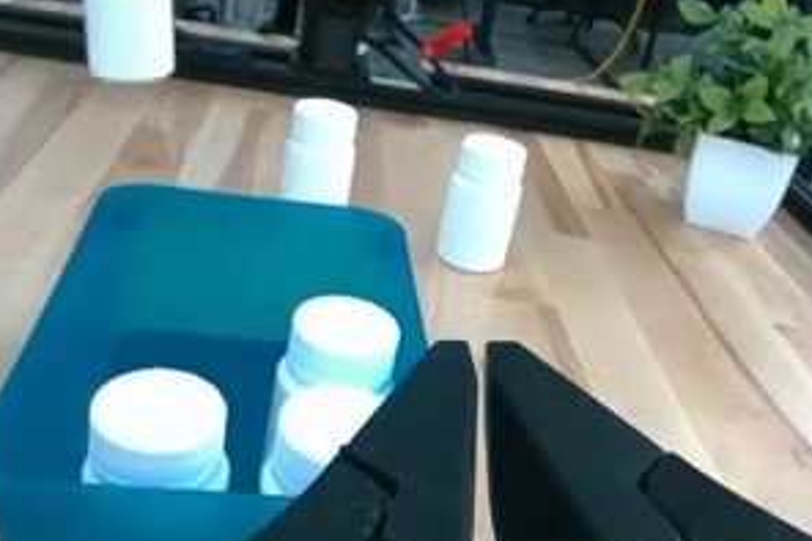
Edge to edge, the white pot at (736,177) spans 6.2 centimeters.
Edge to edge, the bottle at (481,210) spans 3.7 centimeters.
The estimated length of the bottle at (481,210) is 7.7 centimeters.
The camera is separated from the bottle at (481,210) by 48.5 centimeters.
